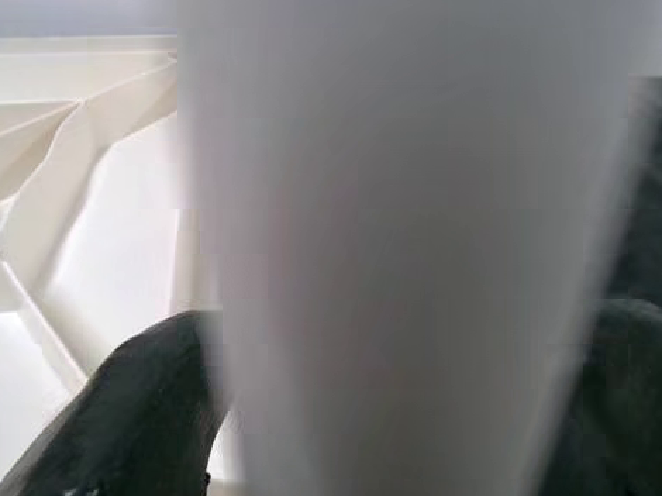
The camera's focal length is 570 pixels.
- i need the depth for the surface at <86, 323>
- ~21.0 centimeters
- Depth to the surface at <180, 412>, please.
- ~7.5 centimeters
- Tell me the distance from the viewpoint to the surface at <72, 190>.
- ~28.8 centimeters
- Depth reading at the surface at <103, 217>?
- ~27.6 centimeters
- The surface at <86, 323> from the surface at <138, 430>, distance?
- ~15.7 centimeters
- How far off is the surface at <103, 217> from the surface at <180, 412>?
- ~22.2 centimeters
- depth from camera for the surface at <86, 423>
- ~6.1 centimeters
